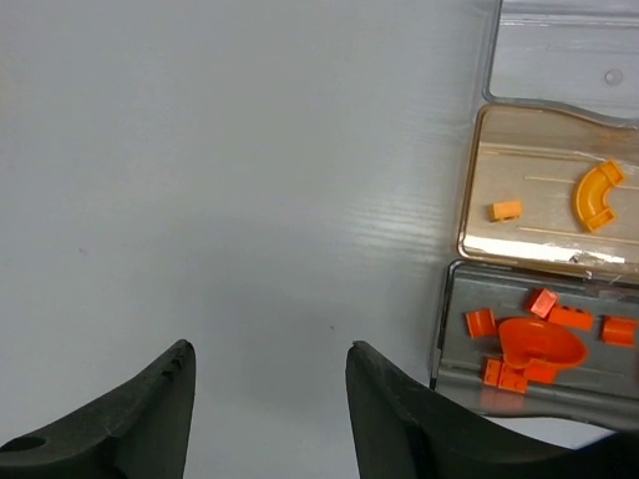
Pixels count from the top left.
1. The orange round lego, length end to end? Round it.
0.05 metres.
